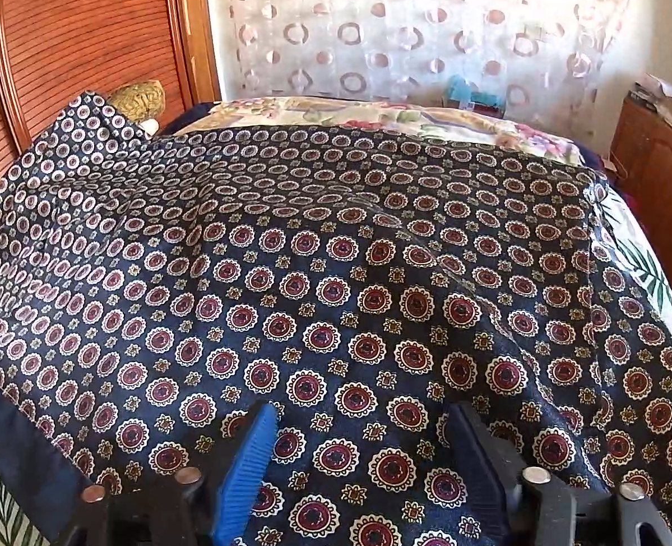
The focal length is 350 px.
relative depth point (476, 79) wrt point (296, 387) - 146.3cm
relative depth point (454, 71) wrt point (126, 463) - 151.0cm
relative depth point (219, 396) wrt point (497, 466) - 7.0cm
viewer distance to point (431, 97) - 176.3cm
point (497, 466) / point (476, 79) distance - 202.2cm
